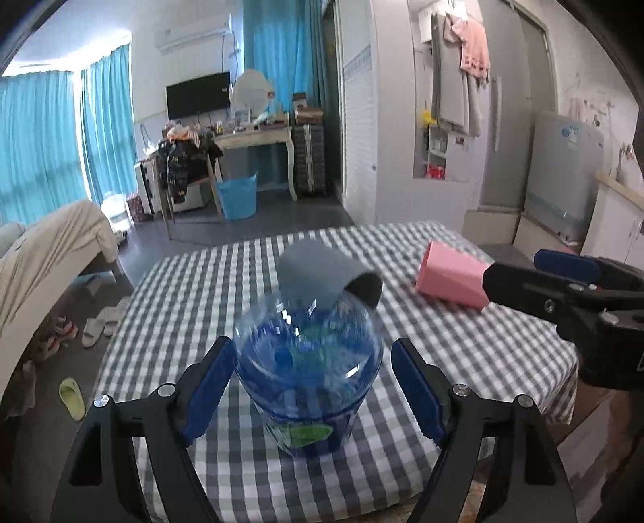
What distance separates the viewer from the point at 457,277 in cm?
24.2

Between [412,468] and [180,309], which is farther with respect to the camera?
[180,309]

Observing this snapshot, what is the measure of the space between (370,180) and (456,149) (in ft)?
1.769

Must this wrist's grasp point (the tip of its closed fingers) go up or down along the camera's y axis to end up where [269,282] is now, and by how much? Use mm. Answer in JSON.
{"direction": "up", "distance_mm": 26}

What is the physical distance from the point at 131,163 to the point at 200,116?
1145mm

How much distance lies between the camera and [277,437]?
0.415 feet

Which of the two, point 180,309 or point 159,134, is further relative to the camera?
point 159,134

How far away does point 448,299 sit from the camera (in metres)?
0.276

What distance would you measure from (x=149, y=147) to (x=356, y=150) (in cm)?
228.3

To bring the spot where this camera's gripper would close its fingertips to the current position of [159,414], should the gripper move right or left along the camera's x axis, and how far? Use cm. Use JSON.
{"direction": "left", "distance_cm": 4.8}

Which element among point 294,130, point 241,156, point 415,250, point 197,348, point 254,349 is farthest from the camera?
point 241,156

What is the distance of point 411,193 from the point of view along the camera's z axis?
1.171 m

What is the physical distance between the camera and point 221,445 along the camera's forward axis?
14.8 cm

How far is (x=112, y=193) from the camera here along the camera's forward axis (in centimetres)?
235.8

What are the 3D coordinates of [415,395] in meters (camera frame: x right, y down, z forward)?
(0.039, 0.045, 0.080)

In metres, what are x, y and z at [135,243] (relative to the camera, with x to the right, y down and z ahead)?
(-1.568, -0.290, 1.773)

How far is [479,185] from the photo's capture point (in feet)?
3.932

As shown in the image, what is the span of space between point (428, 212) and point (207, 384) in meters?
1.398

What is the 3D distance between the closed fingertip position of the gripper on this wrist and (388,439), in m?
0.106

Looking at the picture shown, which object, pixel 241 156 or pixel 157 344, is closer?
pixel 157 344

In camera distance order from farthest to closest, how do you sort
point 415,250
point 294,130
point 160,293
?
point 294,130
point 415,250
point 160,293

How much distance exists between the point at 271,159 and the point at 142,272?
1.717 m

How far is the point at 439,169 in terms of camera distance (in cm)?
113.9

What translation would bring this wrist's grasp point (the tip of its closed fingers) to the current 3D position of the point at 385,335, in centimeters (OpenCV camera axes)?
(7.4, 2.5, 10.9)

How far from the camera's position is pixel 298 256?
0.835 ft

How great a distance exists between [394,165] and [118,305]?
162.6 centimetres

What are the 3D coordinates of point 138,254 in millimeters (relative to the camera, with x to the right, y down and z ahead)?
(-1359, -164, 1580)
